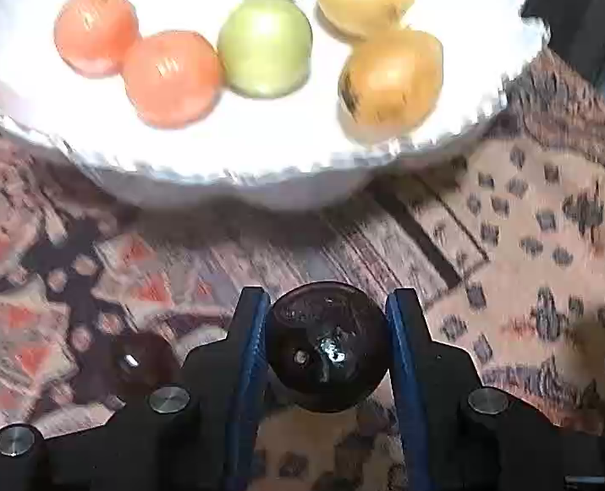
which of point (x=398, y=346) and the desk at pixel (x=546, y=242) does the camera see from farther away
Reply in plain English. The farther one is the desk at pixel (x=546, y=242).
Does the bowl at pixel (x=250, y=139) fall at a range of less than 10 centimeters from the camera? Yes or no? No.
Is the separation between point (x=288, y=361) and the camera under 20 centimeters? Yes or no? Yes.
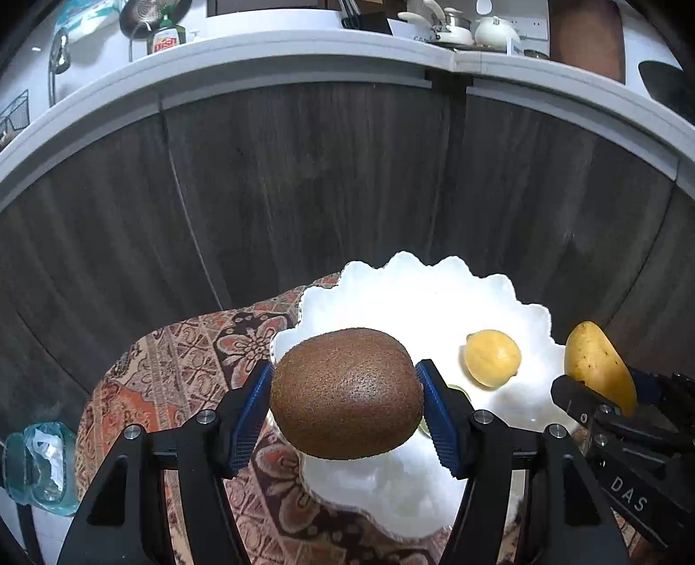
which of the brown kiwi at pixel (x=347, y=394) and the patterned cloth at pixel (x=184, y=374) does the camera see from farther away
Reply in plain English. The farther one is the patterned cloth.
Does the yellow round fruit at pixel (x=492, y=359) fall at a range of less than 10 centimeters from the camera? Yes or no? No.
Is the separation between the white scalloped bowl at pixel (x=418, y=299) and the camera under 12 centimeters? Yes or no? No.
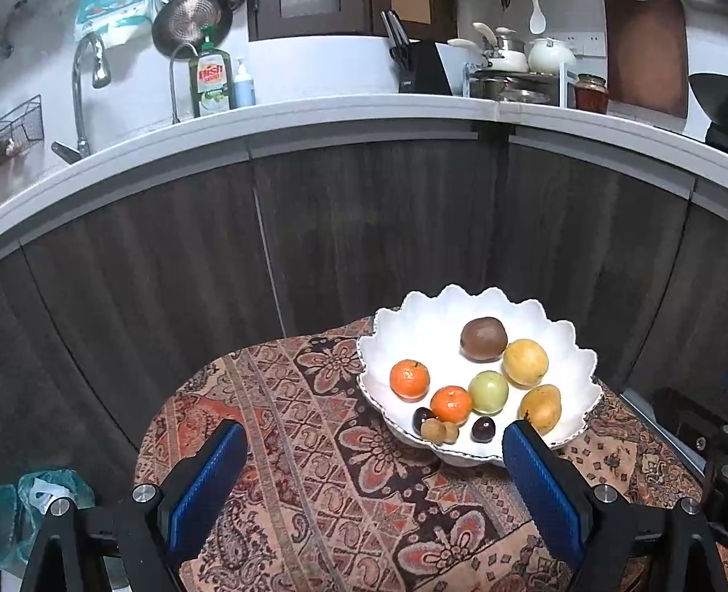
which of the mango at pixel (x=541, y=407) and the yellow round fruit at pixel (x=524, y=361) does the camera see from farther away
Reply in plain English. The farther one is the yellow round fruit.
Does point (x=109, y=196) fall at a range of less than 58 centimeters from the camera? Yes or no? Yes.
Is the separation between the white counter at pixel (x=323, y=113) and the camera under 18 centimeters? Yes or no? No.
